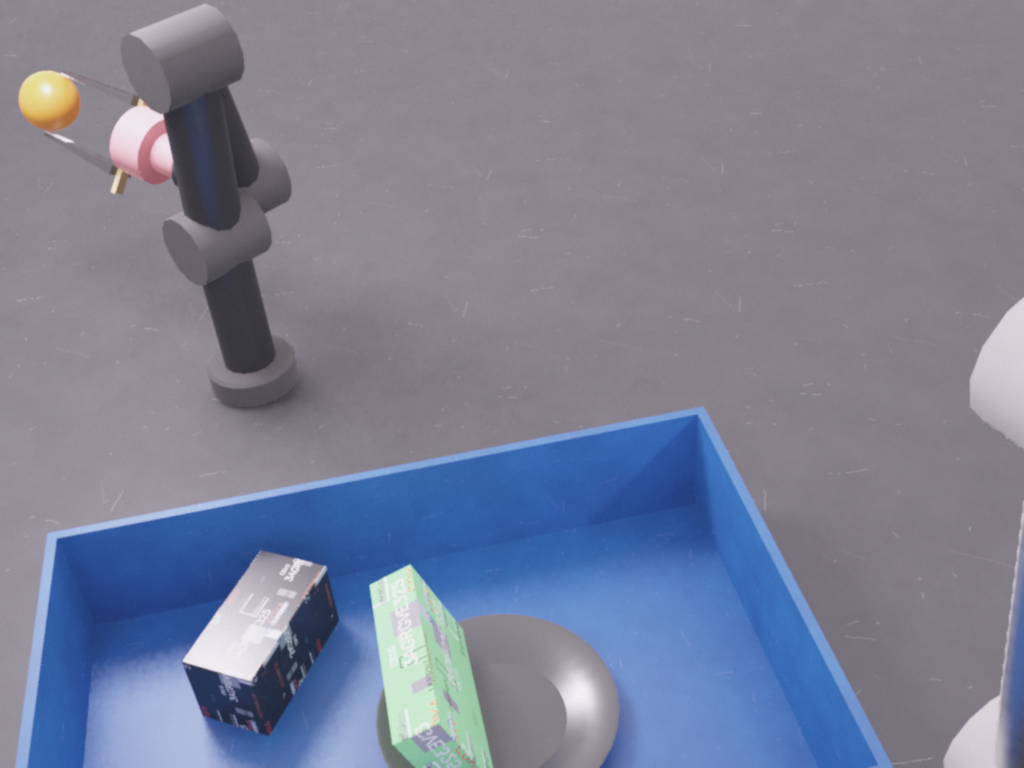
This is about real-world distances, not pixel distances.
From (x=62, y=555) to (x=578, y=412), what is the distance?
0.547m

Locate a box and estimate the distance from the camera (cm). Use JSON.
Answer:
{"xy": [262, 642], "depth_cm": 99.3}

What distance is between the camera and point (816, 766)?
95.0cm

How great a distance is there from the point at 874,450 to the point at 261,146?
2.367 feet

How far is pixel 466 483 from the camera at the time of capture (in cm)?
110.5

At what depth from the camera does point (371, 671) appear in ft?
3.459

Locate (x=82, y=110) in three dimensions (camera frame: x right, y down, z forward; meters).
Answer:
(-0.719, -0.458, 2.006)

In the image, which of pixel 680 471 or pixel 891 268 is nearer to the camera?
pixel 680 471

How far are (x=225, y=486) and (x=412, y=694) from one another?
452 mm

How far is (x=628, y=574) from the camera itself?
1120mm

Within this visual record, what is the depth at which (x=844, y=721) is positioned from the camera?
2.849ft

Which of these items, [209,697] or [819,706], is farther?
[209,697]

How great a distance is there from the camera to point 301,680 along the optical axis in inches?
41.26

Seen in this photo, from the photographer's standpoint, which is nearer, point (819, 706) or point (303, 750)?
point (819, 706)

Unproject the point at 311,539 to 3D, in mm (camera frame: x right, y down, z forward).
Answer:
(-185, 144, 1108)

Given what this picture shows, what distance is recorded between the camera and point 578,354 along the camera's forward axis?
1.390 meters

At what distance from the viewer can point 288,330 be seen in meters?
1.470

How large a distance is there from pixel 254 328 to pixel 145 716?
45.2 cm
